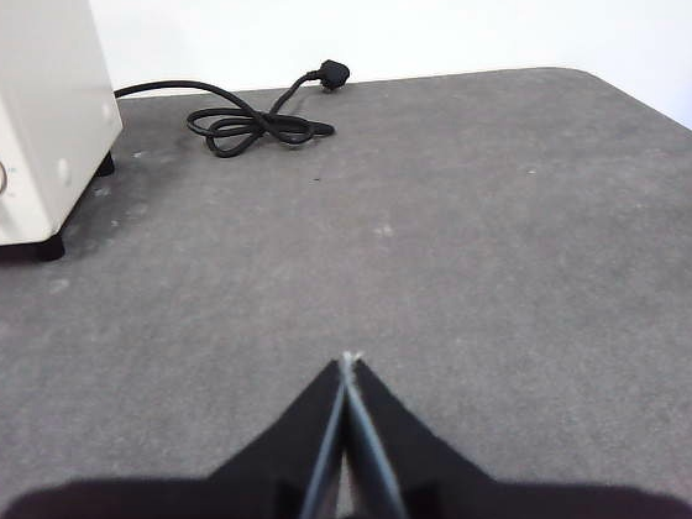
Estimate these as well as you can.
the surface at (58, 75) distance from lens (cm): 39.3
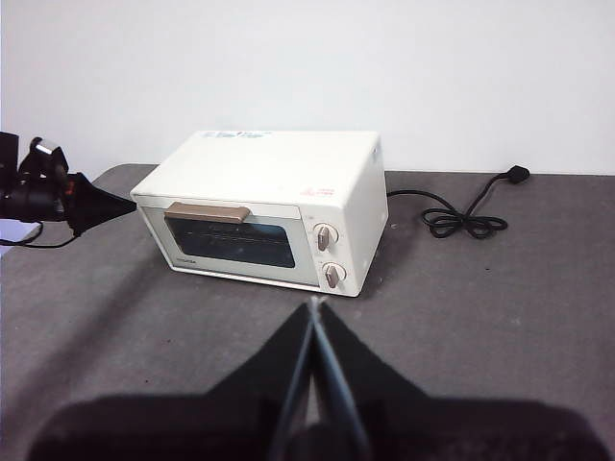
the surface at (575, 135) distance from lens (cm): 80.1
